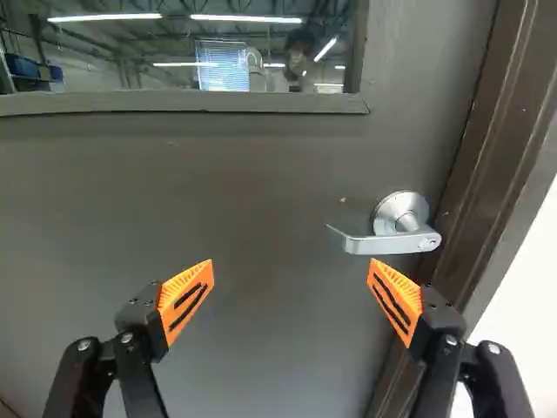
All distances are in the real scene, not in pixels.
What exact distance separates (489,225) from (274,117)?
0.976 ft

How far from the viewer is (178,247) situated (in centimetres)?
31.7

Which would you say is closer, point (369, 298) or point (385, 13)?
point (385, 13)

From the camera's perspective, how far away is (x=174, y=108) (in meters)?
0.23

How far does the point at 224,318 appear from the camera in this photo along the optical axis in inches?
15.12

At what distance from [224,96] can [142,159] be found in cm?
13.2

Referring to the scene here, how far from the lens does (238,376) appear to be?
0.46 meters

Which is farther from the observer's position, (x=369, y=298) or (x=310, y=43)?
(x=369, y=298)

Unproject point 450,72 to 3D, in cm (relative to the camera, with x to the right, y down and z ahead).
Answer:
(19.7, -17.3, 24.5)

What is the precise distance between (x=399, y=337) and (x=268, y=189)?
41.2 centimetres

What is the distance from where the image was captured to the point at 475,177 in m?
0.26

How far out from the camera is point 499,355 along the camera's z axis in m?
0.09

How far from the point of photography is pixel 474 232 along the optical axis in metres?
0.27

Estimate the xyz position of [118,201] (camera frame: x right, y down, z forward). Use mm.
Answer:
(-226, -21, 282)

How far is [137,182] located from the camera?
10.75 inches

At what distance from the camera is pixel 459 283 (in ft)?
0.99

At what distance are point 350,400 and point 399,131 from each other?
652 millimetres

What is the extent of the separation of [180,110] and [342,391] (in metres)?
0.68

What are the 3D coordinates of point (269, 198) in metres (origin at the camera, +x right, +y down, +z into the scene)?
(-0.023, -0.027, 0.294)

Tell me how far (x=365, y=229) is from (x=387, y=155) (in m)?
0.11

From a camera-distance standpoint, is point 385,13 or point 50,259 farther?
point 50,259
